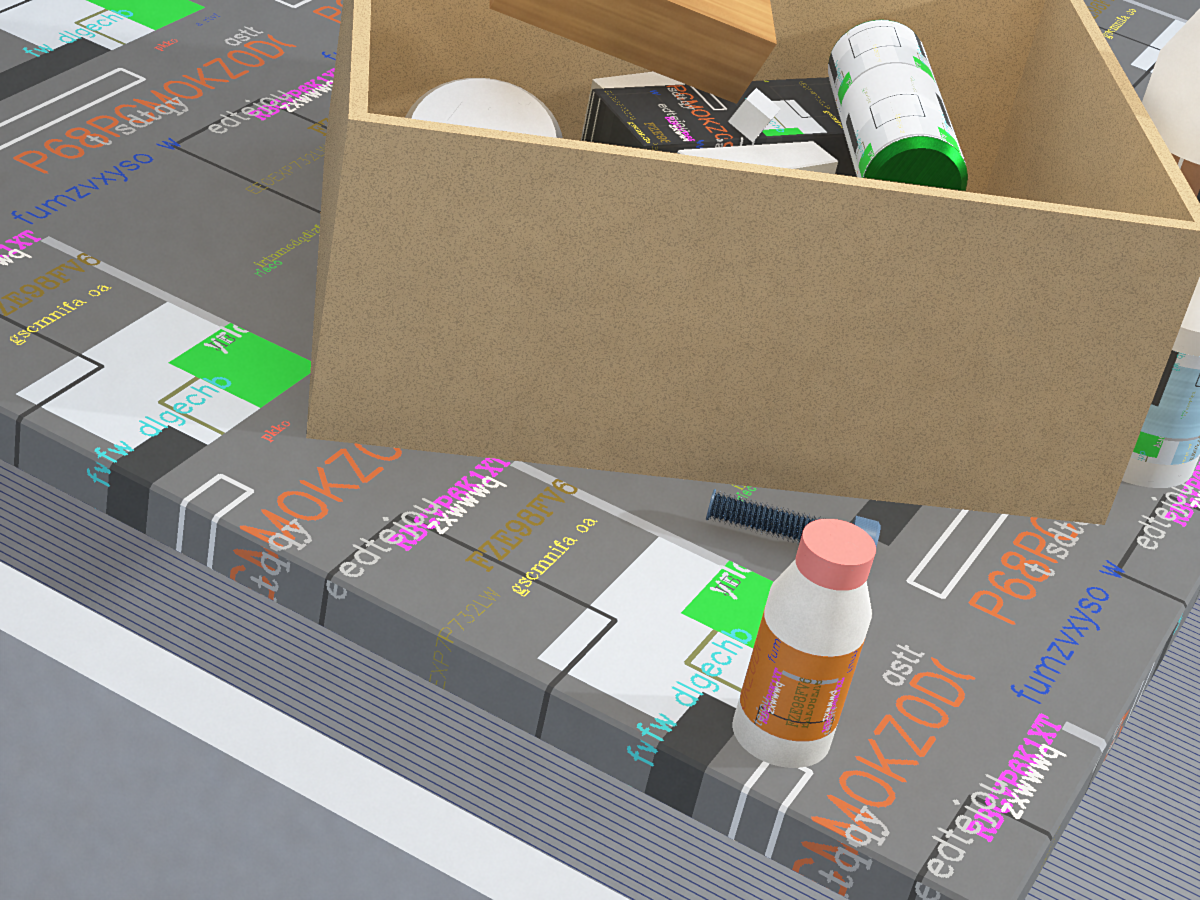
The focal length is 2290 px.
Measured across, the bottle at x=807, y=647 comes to 4.2 cm.
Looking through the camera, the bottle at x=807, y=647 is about 91.9 cm away.
